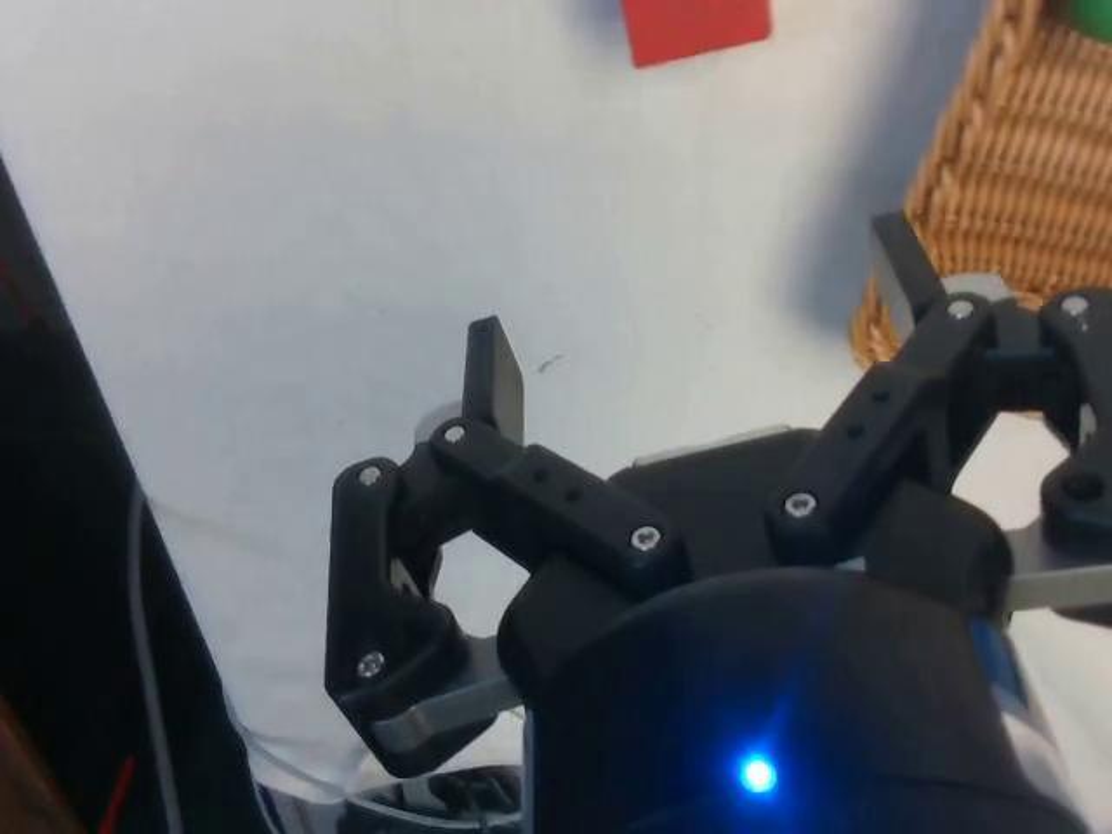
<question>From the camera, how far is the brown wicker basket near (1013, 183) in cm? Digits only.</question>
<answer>42.9</answer>
